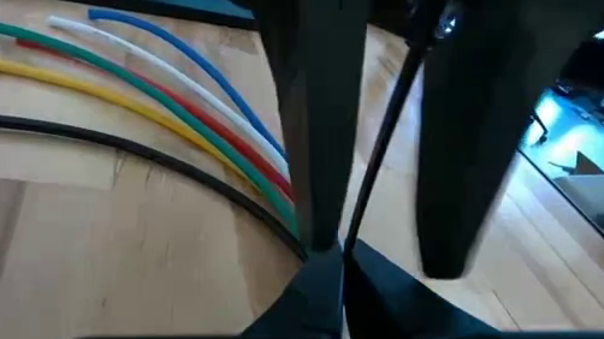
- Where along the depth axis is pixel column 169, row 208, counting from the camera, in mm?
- 125 mm
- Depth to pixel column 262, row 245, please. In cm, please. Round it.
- 13 cm
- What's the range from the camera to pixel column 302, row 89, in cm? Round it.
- 7 cm
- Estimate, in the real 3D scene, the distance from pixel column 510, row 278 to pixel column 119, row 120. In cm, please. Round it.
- 19 cm
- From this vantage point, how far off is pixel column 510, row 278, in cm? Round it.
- 18 cm
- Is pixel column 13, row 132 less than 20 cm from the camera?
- Yep
